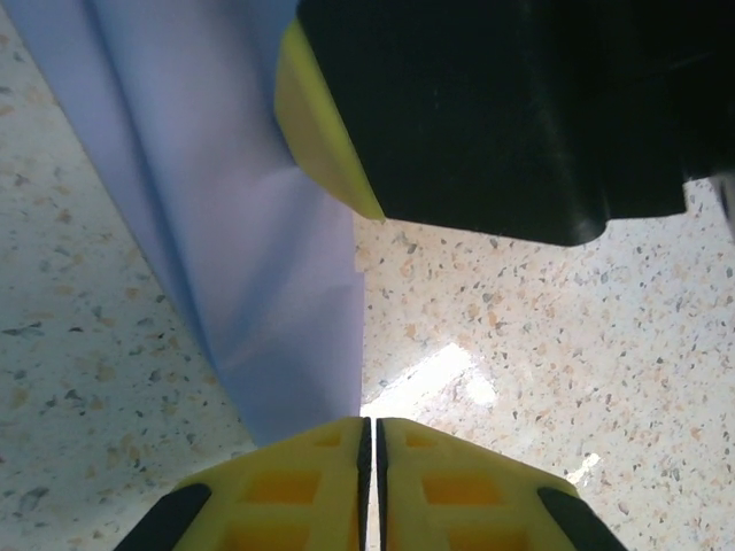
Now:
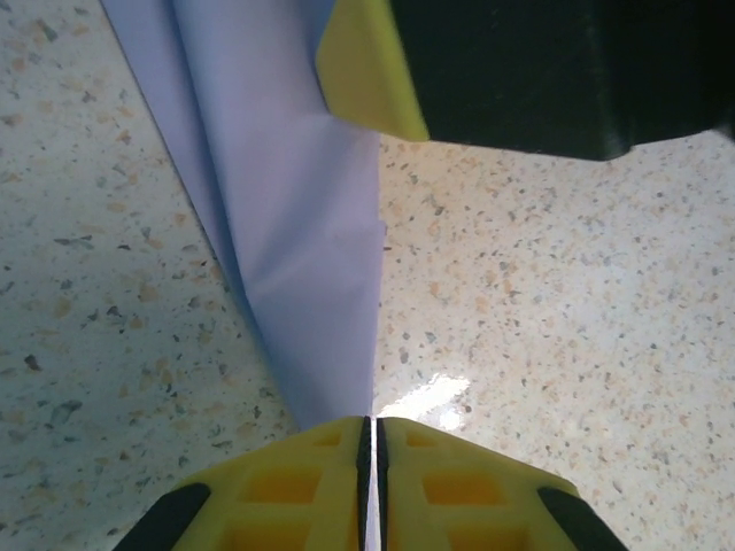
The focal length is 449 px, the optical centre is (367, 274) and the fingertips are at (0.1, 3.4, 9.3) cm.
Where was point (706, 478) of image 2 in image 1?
[723, 489]
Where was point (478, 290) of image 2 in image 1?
[460, 327]
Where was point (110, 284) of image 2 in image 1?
[66, 368]
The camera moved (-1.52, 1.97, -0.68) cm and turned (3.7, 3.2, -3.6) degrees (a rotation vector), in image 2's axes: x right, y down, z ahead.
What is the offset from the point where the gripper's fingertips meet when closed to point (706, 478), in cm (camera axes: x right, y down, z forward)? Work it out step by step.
Same point in image 1: (723, 489)
Lens distortion: small
Corrected for the turn = (723, 489) rotated by (-3.7, -3.2, 3.6) degrees = (680, 537)
Disparity in y = 537 − 478 = 59 px
Pixels from centre = 537 − 274 = 263 px
Depth = (focal length × move down − pixels from centre × move ahead) ÷ disparity = (449 × 1.97 − 263 × (-0.68)) ÷ 59 = (884.53 − (-178.84)) ÷ 59 = 1063.37 ÷ 59 = 18.0 cm
Right of the camera ≈ 13.8 cm
Down from the camera ≈ 8.3 cm
Offset = (right, down, depth) − fingertips = (13.8, 8.3, 18.0) − (0.1, 3.4, 9.3) = (13.7, 4.9, 8.7) cm
Between the fingers? no
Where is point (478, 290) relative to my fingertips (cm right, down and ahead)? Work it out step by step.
Same point in image 1: (460, 327)
Lens distortion: small
Corrected for the turn = (460, 327) rotated by (-3.7, -3.2, 3.6) degrees = (431, 361)
Disparity in y = 361 − 290 = 71 px
Pixels from centre = 361 − 274 = 87 px
Depth = (focal length × move down − pixels from centre × move ahead) ÷ disparity = (449 × 1.97 − 87 × (-0.68)) ÷ 71 = (884.53 − (-59.16)) ÷ 71 = 943.69 ÷ 71 = 13.3 cm
Right of the camera = (x − centre x) × depth ÷ focal length = (478 − 367) × 13.3 ÷ 449 = 3.3 cm
Down from the camera = (y − centre y) × depth ÷ focal length = (290 − 274) × 13.3 ÷ 449 = 0.5 cm
Offset = (right, down, depth) − fingertips = (3.3, 0.5, 13.3) − (0.1, 3.4, 9.3) = (3.2, -2.9, 4.0) cm
Between the fingers? no
